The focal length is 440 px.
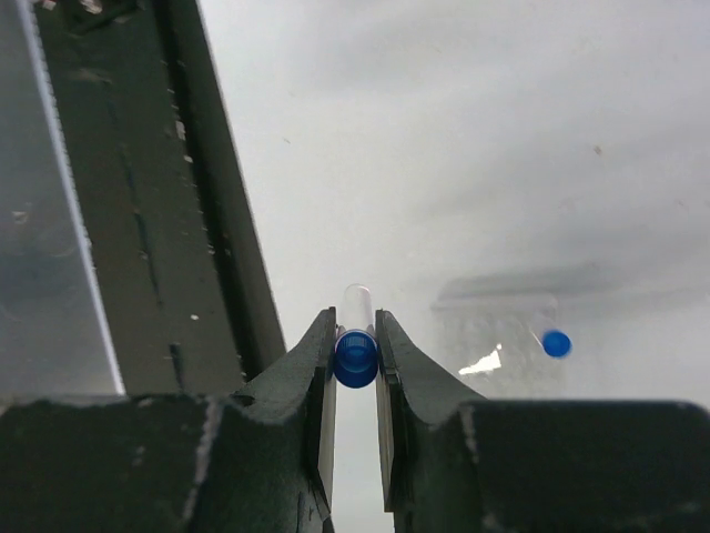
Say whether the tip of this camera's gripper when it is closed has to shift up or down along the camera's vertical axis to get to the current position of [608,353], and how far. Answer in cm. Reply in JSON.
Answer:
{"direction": "down", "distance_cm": 3.8}

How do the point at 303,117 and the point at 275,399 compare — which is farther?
the point at 303,117

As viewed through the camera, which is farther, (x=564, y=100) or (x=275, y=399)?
(x=564, y=100)

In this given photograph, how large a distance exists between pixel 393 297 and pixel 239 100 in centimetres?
19.6

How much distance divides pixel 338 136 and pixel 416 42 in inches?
3.30

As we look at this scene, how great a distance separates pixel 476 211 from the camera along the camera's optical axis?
0.30m

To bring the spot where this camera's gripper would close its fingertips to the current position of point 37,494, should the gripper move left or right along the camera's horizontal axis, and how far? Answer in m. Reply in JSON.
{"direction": "left", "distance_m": 0.021}

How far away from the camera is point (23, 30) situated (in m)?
0.39

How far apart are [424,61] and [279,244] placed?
0.17 meters

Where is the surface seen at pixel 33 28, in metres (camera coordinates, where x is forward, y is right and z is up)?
(0.386, -0.293, 0.216)

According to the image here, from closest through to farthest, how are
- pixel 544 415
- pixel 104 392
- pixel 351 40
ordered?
pixel 544 415, pixel 351 40, pixel 104 392

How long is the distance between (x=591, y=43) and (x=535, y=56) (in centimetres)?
3.4

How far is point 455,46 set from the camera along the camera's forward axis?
0.29 m

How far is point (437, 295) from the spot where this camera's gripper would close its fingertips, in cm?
16.9

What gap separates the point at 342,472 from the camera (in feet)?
1.10

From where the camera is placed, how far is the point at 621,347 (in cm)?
27.9

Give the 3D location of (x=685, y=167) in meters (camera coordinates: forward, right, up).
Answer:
(0.264, 0.200, 0.063)

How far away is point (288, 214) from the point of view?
0.34 m

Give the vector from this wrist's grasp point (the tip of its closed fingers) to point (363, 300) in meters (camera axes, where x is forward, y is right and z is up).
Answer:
(0.172, 0.004, -0.006)

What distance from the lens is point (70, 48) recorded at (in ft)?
1.23

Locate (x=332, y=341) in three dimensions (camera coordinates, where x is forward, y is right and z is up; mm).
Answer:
(117, -7, -19)

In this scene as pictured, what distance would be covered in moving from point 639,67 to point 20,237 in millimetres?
522

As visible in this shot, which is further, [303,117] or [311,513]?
[303,117]

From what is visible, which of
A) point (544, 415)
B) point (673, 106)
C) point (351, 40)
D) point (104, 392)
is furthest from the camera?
point (104, 392)

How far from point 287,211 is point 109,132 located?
0.589 feet

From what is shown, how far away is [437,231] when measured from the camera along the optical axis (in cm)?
30.6

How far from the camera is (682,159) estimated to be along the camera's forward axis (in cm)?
26.4
